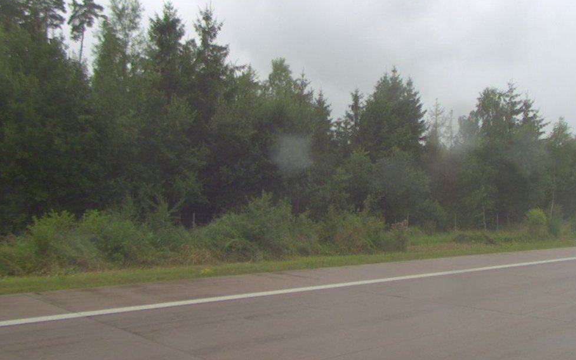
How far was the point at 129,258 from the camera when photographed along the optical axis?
19.9 meters

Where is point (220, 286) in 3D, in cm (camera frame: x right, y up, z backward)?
(-129, -196, -1105)

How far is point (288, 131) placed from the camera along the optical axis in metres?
30.1

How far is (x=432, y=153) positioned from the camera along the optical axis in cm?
4748

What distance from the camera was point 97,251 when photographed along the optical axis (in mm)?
19205

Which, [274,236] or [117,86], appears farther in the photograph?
[117,86]

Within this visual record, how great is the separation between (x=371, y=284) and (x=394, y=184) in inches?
1151

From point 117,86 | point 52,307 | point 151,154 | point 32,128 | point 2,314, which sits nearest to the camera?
point 2,314

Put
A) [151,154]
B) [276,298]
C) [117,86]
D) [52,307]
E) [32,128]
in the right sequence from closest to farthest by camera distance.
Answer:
[52,307], [276,298], [32,128], [117,86], [151,154]

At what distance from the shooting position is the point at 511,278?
41.2ft

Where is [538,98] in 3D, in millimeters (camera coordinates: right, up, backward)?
(25290, 7956, -59758)

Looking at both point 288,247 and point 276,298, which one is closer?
point 276,298

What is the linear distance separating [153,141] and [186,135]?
298 cm

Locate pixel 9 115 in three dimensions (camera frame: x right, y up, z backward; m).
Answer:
(-11.53, 2.56, -24.28)

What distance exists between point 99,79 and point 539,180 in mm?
34153

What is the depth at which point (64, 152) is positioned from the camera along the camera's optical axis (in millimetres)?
24209

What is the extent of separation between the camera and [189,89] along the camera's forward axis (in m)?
30.5

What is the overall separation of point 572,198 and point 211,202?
48193 millimetres

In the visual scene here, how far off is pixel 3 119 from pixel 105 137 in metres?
4.12

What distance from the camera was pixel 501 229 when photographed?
41908 mm

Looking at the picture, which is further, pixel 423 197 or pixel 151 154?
pixel 423 197

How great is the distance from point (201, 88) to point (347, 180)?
1398 cm

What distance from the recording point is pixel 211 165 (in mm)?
29329
